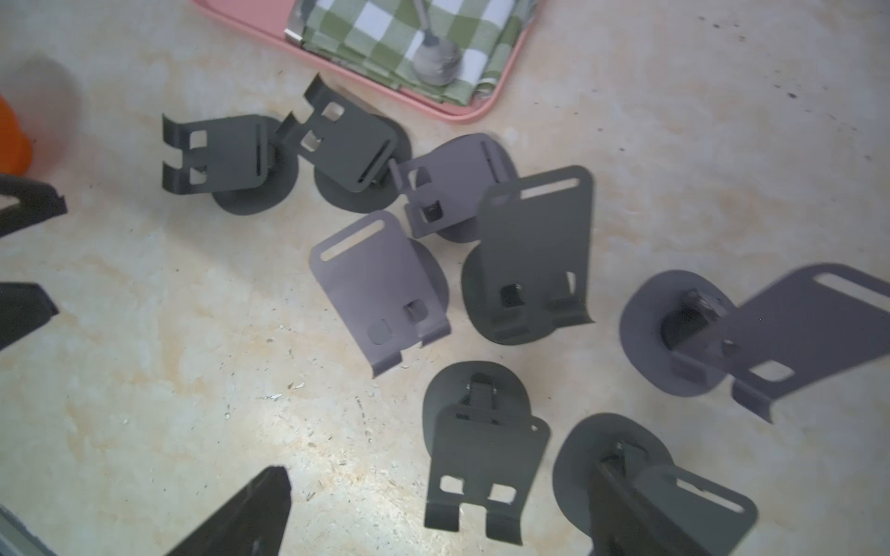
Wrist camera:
How far ahead along the tool axis is the grey phone stand at (x=486, y=439) from the TCP?
Options: 4.9 cm | 3.3 cm
4.9 cm

How far is the propped stand at (x=524, y=276) from the fingertips, broken down into sideways, up-down and forward-back?
Options: right 4.7 cm, up 1.7 cm, forward 10.0 cm | left 4.7 cm, up 1.7 cm, forward 10.0 cm
right 4.7 cm, up 1.7 cm, forward 10.0 cm

Compute the x-y correction (gripper frame, no approach) needed to point the gripper at the spoon.
Options: left 0.4 cm, down 13.5 cm | left 0.4 cm, up 13.5 cm
left 0.4 cm, up 13.5 cm

Distance the end effector must still advance to come level with the spoon?
Options: 23.7 cm | 39.7 cm | 14.2 cm
23.7 cm

Give me the side offset to the grey phone stand at (x=486, y=439), measured from the fingertips.
Options: left 2.3 cm | right 2.3 cm
right 2.3 cm

